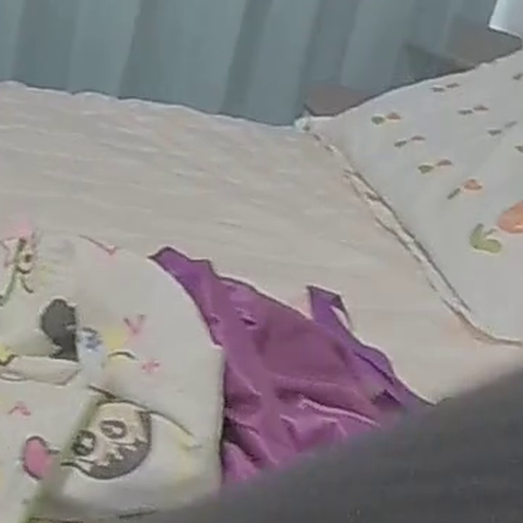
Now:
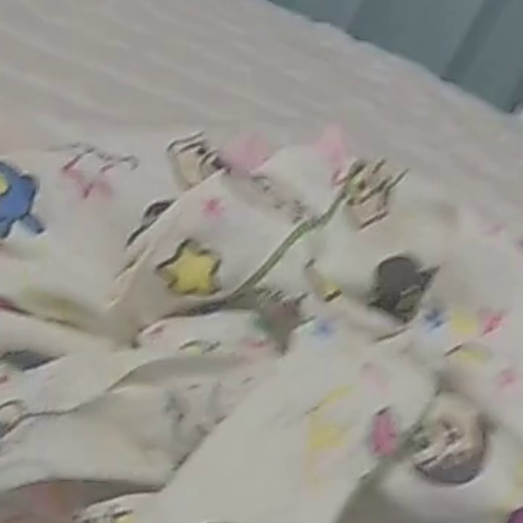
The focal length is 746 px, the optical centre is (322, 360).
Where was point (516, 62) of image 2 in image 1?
[289, 73]
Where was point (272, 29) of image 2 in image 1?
[30, 112]
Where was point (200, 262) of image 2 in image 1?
out of view
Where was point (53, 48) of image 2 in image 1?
out of view
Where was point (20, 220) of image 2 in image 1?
out of view
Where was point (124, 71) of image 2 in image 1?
out of view
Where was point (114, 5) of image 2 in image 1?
out of view
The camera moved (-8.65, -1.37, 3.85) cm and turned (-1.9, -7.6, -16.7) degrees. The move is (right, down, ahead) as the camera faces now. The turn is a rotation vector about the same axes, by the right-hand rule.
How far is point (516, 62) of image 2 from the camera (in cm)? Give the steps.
Same point in image 1: (289, 73)
Lens distortion: too large to triangulate
Depth: about 145.8 cm
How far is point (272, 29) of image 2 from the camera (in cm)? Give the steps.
Same point in image 1: (30, 112)
Lens distortion: too large to triangulate
Depth: about 91.9 cm
